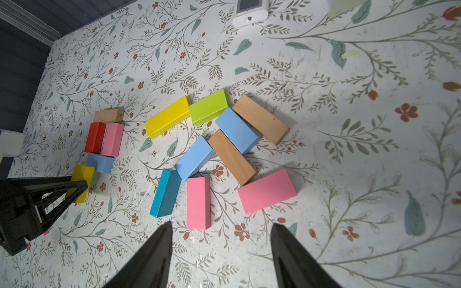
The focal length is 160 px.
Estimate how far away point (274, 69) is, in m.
0.227
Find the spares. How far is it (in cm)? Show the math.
Position in the image: (232, 157)
Edges: (212, 136), (249, 180)
Apparent span = √((249 - 212)² + (180 - 136)²) = 57 px
Physical span ≈ 7.6 cm
Distance = focal length × physical span / apparent span = 160 × 7.6 / 57 = 21.3 cm
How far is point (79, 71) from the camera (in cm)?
45.8
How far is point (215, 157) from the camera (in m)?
0.234
